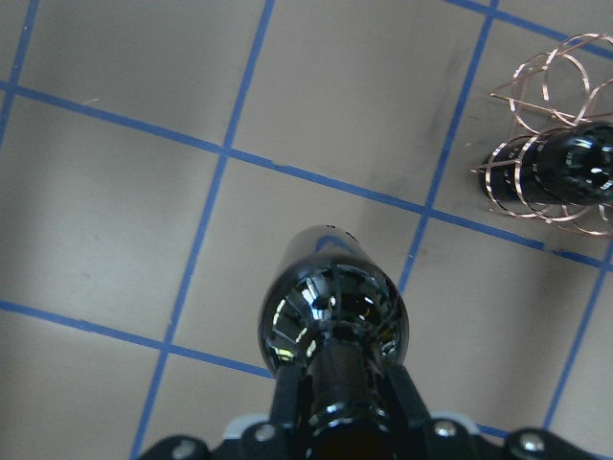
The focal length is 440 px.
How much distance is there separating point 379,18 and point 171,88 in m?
0.24

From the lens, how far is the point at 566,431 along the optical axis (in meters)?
0.56

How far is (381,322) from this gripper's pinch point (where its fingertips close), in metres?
0.04

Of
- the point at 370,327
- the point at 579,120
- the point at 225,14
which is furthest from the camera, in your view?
the point at 579,120

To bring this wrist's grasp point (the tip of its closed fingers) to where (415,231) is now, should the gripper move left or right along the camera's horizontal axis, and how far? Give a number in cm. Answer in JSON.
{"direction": "right", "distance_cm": 11.1}

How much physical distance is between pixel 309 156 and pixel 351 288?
1.095 feet

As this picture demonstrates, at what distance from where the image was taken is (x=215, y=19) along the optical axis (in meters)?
0.49

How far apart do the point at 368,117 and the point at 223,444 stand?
446 mm

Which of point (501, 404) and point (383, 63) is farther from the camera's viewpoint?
point (501, 404)

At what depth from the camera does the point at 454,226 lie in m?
0.53

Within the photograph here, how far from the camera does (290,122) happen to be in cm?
50.1

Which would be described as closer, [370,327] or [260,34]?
[370,327]

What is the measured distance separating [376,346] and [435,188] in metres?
0.38

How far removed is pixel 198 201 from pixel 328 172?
0.15 m

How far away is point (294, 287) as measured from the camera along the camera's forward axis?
19.6 centimetres

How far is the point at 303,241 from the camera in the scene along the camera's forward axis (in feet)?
0.95

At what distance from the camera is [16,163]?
486mm

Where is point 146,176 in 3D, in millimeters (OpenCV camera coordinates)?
(-186, -56, 496)

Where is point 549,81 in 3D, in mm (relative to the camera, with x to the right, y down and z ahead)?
(278, -170, 517)

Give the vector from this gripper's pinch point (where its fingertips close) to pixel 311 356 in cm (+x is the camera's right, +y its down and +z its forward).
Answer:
(-1.1, -1.3, 0.3)

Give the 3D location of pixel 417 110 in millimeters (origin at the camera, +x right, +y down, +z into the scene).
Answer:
(121, -134, 509)

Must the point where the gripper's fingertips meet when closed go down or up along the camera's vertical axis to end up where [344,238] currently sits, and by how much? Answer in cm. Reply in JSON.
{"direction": "up", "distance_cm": 5.3}

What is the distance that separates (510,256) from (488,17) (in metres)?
0.28

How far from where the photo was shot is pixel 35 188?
1.606ft

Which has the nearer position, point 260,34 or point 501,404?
point 260,34

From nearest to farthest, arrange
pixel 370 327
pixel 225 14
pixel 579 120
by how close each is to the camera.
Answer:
pixel 370 327 → pixel 225 14 → pixel 579 120

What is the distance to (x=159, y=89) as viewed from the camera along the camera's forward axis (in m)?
0.49
